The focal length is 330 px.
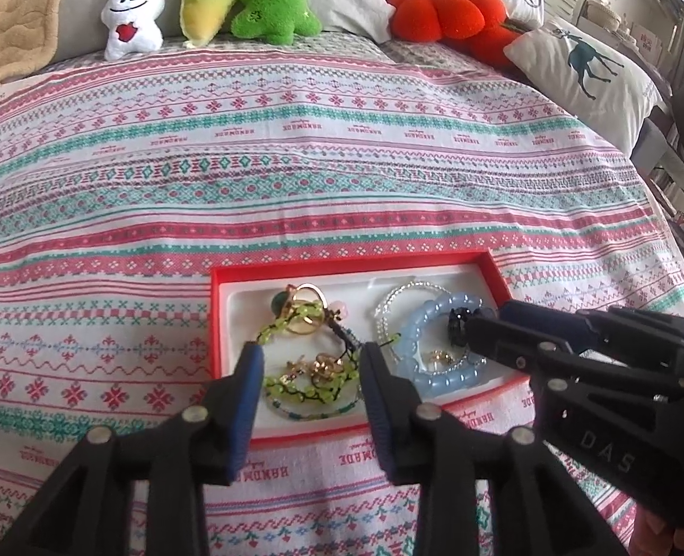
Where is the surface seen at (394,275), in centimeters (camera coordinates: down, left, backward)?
(-0.1, -3.2, -19.9)

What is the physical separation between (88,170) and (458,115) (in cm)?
44.4

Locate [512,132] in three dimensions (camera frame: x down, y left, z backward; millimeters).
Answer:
(-208, -254, -396)

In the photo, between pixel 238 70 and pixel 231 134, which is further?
pixel 238 70

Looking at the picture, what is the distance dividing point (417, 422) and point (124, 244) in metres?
0.232

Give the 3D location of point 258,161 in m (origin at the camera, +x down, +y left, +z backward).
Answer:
(-0.101, 0.071, -0.262)

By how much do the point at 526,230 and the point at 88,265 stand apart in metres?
0.401

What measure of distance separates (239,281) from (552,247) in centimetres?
32.0

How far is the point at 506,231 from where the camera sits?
290 mm

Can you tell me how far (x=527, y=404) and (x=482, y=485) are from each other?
0.240 ft

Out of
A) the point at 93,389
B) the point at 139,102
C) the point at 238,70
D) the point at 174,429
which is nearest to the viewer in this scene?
the point at 174,429

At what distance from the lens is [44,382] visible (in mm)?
131

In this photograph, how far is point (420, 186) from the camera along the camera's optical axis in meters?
0.301

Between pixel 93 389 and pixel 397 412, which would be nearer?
pixel 397 412

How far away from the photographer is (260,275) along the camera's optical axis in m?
0.176

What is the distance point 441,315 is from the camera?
7.55 inches

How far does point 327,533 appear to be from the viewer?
0.143 meters

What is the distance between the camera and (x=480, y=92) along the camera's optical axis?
405mm

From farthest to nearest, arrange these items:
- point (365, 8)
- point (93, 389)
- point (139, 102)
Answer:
point (365, 8), point (139, 102), point (93, 389)

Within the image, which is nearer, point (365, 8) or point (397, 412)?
point (397, 412)

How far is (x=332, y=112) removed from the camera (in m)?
0.337

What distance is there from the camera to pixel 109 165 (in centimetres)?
23.0

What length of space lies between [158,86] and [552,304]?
19.28 inches
